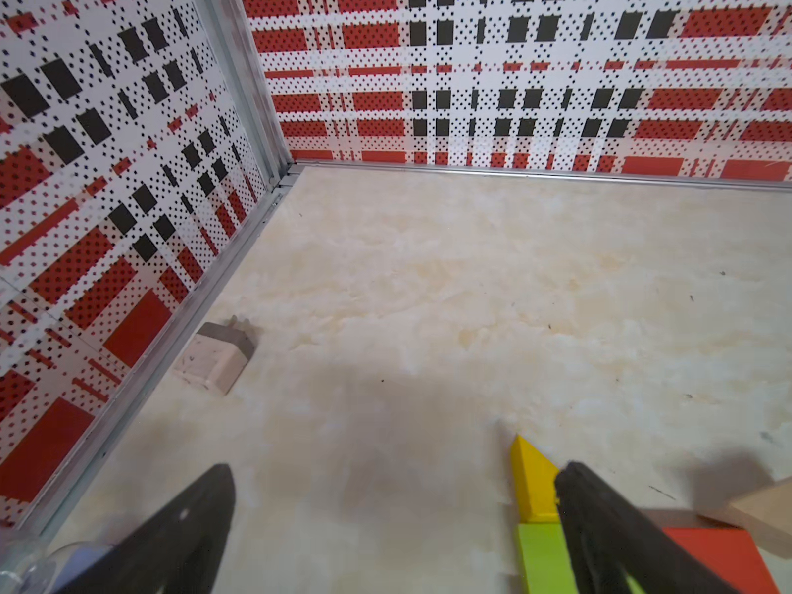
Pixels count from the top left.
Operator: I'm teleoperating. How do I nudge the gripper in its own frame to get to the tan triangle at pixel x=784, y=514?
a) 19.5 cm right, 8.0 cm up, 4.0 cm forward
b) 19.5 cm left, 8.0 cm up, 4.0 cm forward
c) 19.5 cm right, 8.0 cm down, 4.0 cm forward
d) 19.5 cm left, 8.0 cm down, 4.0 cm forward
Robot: c)
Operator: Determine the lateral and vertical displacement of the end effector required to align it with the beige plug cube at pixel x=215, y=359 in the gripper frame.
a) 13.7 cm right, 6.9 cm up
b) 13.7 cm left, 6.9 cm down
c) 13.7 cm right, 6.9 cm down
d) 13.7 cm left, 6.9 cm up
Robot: b)
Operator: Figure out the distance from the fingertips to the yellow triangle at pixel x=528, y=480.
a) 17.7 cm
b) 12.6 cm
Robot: b)
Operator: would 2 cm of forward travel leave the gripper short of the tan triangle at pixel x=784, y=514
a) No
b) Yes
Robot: b)
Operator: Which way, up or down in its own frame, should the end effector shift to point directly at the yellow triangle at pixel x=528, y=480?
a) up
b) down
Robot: b)
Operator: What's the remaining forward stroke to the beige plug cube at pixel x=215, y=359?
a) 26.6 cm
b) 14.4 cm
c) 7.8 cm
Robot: b)
